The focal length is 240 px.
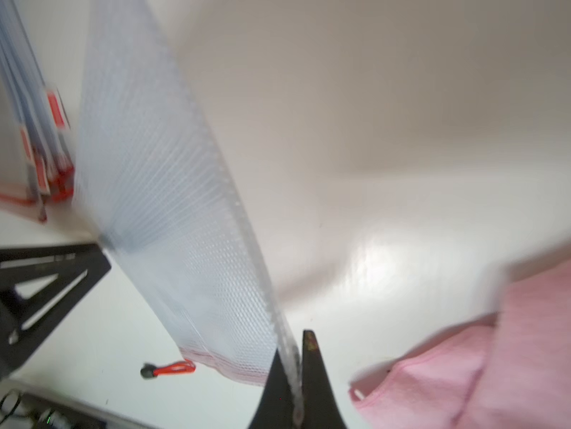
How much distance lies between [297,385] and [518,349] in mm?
150

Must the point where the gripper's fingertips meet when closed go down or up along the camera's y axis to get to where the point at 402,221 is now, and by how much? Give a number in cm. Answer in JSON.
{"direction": "up", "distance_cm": 4.6}

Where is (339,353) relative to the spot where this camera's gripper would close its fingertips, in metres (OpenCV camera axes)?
(0.039, 0.051, 0.090)

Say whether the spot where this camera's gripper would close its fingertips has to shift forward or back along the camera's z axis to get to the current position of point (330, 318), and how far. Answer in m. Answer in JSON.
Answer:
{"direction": "forward", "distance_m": 0.082}

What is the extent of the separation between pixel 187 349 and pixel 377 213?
22.4cm

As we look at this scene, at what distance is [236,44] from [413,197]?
0.13 m

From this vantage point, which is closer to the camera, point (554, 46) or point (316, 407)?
point (316, 407)

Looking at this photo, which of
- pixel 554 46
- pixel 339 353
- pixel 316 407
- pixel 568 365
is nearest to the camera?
pixel 316 407

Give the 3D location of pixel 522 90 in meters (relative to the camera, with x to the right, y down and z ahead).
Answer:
(0.111, -0.054, 0.108)

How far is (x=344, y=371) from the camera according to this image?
189mm

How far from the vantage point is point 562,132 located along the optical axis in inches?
4.24

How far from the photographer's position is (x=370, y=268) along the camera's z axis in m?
0.16

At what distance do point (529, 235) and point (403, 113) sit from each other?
90 mm

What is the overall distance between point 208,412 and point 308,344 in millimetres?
265

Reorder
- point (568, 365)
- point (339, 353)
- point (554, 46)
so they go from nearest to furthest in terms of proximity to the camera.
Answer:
point (554, 46), point (568, 365), point (339, 353)

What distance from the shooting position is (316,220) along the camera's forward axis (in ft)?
0.51

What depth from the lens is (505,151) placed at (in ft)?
0.38

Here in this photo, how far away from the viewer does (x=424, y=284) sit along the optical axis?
5.82 inches

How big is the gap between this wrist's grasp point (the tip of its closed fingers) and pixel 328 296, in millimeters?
81

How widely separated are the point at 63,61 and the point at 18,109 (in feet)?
0.23

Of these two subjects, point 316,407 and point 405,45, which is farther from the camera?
point 405,45

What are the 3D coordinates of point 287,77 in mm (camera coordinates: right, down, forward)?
(2, -72, 134)

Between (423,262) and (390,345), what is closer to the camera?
(423,262)

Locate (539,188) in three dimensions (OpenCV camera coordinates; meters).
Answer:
(0.129, -0.012, 0.117)

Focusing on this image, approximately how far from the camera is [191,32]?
0.14 meters

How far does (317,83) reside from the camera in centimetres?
13.1

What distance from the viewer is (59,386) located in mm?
361
